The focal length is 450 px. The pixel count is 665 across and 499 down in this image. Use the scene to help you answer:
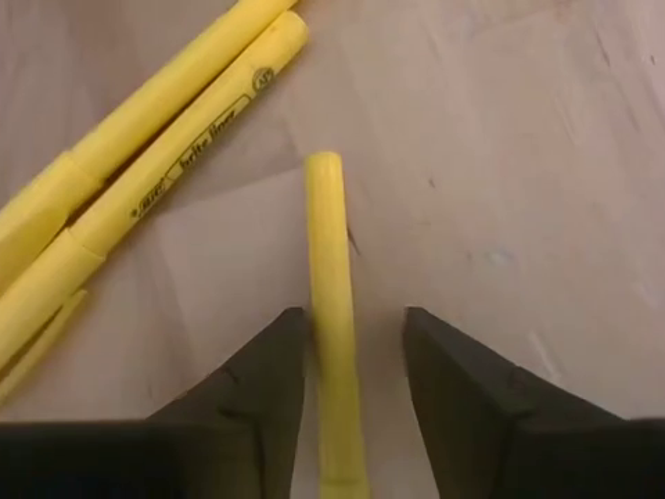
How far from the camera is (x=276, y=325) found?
0.308ft

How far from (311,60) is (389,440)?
0.091 meters

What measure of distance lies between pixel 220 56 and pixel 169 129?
0.021 meters

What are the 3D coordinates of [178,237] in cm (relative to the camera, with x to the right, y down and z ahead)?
(-3.6, -0.3, 10.3)

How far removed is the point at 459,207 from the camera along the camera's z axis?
0.108 metres

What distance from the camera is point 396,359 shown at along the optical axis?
0.104 m

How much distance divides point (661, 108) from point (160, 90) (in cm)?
11.9

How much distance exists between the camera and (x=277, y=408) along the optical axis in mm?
68

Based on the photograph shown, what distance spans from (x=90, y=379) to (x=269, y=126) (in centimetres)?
7.3

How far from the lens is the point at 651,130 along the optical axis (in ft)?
0.362

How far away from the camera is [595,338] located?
4.22 inches

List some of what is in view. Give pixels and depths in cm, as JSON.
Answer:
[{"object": "slim yellow marker", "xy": [330, 305], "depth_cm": 9.9}]

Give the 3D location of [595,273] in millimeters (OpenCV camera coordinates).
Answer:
(62, 6, 108)

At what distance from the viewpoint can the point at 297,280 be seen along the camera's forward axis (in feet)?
0.337

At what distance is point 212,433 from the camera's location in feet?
0.123
